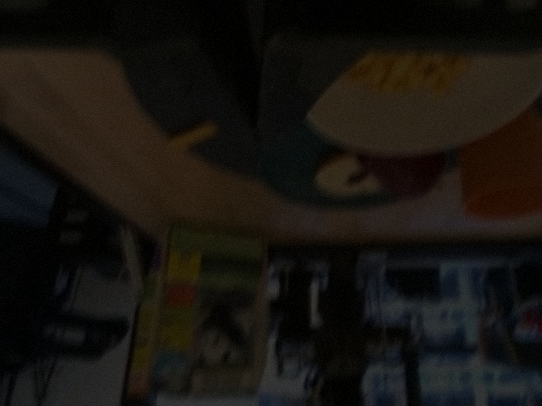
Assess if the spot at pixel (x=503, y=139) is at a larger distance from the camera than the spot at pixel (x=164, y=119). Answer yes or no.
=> no
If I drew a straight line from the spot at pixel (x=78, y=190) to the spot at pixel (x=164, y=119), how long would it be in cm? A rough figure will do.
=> 24
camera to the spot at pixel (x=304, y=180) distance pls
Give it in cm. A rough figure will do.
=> 48
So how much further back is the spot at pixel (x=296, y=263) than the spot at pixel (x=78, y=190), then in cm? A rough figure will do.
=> 22
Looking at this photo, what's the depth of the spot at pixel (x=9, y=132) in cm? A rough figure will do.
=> 45
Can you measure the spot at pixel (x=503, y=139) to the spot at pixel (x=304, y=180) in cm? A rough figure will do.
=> 23
